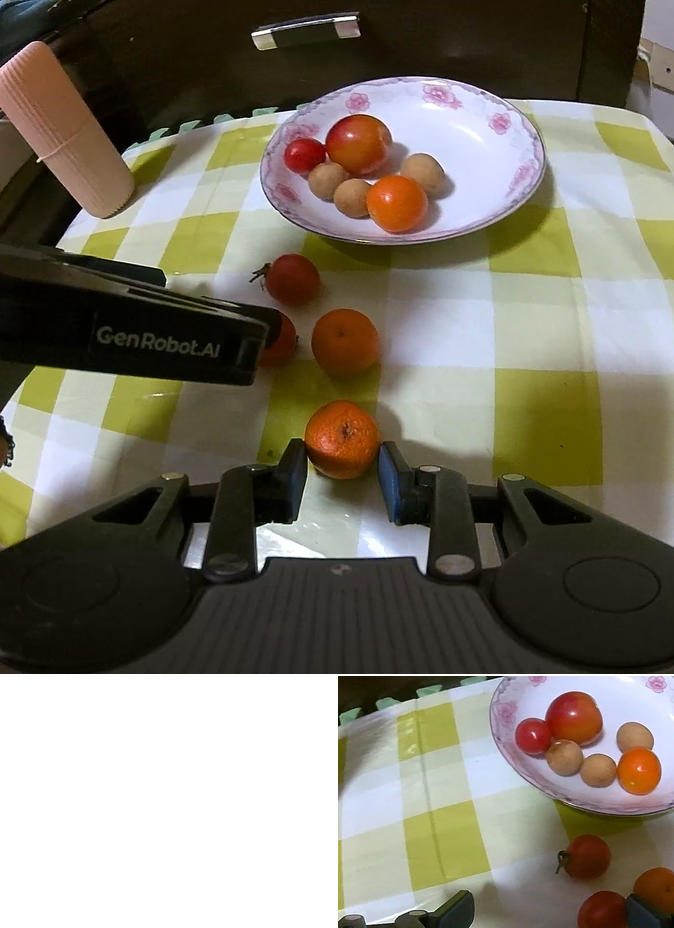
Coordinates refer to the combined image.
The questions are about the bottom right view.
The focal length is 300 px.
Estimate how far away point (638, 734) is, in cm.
20.8
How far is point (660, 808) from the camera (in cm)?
17.9
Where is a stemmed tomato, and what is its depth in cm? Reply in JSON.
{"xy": [587, 857], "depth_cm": 17.7}
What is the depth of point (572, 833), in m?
0.205
